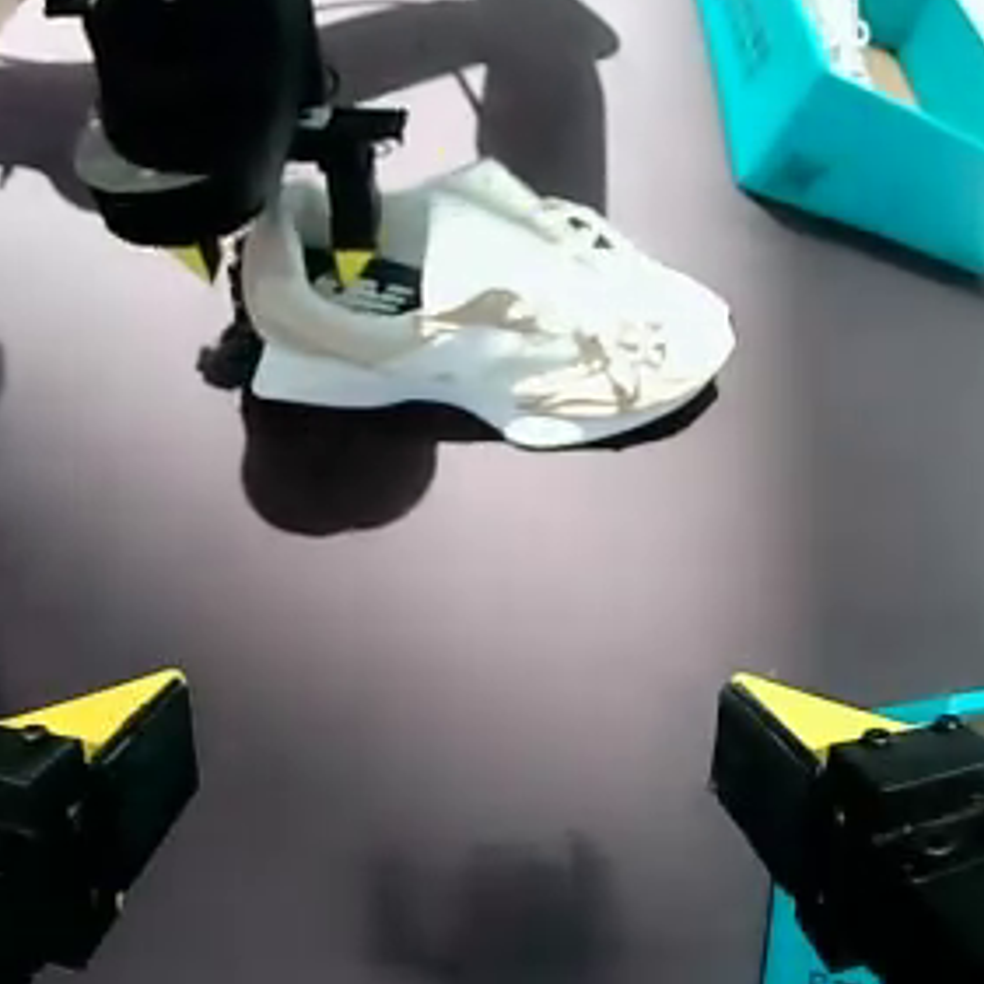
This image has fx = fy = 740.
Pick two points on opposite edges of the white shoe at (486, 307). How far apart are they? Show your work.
True size ≈ 12.7 cm
Opposite edges: (467, 411), (510, 177)
Size in pixels = √((510 - 467)² + (411 - 177)²) = 238 px
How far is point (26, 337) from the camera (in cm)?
38.9
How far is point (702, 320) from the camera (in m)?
0.415
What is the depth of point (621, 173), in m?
0.533
